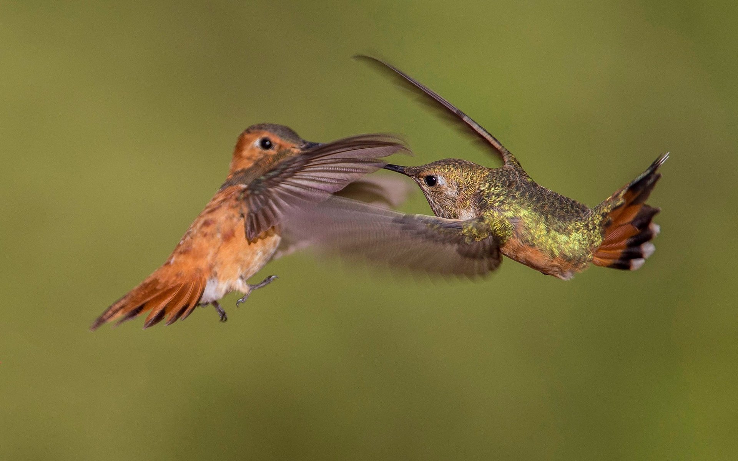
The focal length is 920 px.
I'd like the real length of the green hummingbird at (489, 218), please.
Around 0.091 m, longest side.
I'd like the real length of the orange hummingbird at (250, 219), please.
Around 0.096 m, longest side.
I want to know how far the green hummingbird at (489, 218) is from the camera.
It's roughly 0.229 m from the lens.
